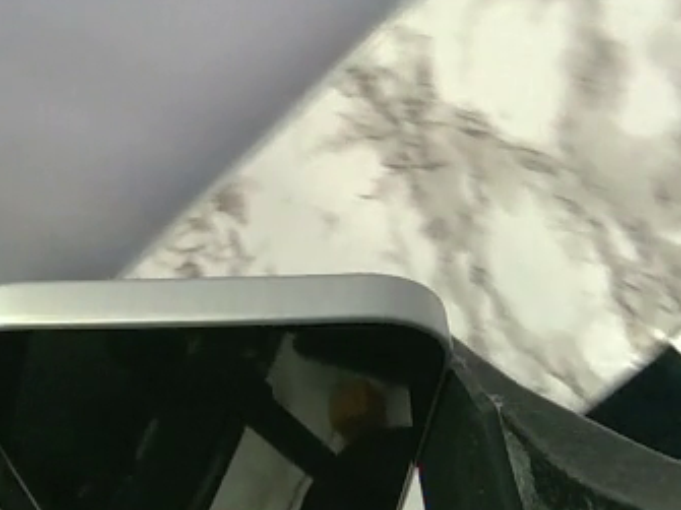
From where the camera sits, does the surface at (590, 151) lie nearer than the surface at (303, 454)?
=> No.
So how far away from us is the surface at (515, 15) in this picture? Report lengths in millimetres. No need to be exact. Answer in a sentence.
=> From where the picture was taken, the surface at (515, 15) is about 474 mm away.
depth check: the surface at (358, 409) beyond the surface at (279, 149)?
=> No.
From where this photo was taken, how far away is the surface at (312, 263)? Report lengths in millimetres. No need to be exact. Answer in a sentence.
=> The surface at (312, 263) lies at roughly 486 mm from the camera.
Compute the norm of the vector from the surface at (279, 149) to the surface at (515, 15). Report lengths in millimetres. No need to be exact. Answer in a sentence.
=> Going straight from the surface at (279, 149) to the surface at (515, 15) covers 169 mm.
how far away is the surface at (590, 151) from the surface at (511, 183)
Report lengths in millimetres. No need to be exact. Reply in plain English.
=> Straight-line distance, the surface at (511, 183) to the surface at (590, 151): 42 mm.
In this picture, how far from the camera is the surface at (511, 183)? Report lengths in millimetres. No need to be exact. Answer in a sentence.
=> The z-distance from the camera to the surface at (511, 183) is 437 mm.
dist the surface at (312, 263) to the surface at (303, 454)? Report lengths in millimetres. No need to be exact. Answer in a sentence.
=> Between the surface at (312, 263) and the surface at (303, 454), the distance is 352 mm.
